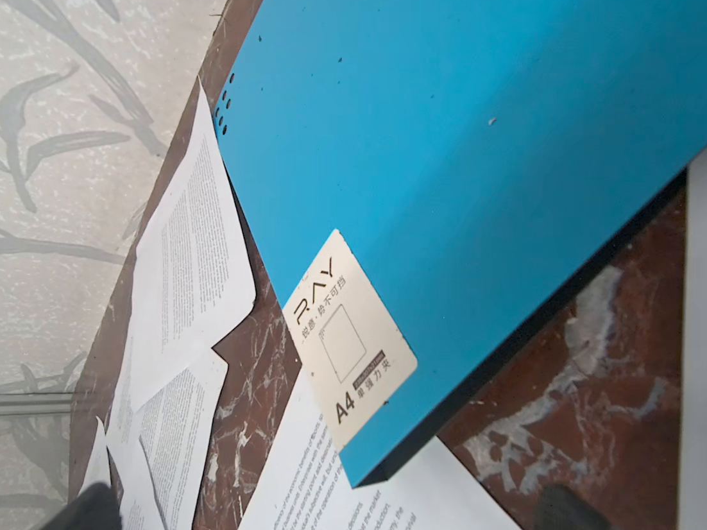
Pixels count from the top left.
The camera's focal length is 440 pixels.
The gripper's remaining advance to be level with the white label is 3.5in.
To reach the white label, the hand has to go right.
In the tool frame, the up-or-down offset from the tool line to the blue cover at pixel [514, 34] is 3.3in up.
The blue cover lies ahead of the gripper tips, along the gripper axis, by 4.6in.
Compared with the jaws, the blue cover is off to the right.
